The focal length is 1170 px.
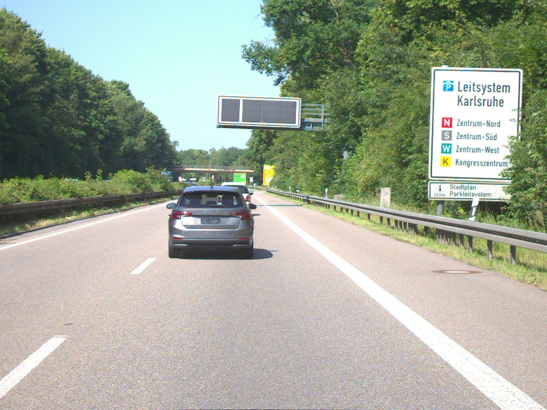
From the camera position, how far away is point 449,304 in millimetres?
14770

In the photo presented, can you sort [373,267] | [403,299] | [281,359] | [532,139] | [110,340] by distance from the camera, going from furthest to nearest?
[532,139] > [373,267] > [403,299] > [110,340] > [281,359]

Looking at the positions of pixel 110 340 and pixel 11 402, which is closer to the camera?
pixel 11 402

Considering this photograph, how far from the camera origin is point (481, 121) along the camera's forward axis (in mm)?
31471

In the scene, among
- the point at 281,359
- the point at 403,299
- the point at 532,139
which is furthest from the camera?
the point at 532,139

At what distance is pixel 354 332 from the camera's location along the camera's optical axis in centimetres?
1171

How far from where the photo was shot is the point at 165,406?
7.93m

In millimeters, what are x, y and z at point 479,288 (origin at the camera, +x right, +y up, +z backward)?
(2972, -1200, -16933)

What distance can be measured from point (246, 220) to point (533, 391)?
44.4ft

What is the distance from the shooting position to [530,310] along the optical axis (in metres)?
14.1

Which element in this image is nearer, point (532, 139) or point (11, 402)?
point (11, 402)

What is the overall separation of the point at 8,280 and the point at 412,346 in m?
8.47

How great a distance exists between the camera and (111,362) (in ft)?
32.3

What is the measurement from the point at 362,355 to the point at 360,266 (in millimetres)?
10786

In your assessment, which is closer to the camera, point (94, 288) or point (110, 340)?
point (110, 340)

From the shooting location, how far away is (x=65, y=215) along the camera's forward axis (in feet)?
137

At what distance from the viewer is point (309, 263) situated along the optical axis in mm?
21709

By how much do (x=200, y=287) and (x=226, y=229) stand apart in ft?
17.3

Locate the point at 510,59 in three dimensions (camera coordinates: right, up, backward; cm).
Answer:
(686, 419, -3400)

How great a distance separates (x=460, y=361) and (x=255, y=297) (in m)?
5.62

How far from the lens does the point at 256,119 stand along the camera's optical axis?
258 ft

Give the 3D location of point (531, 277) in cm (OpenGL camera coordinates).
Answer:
(407, -114, -1853)

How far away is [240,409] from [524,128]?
24.8m
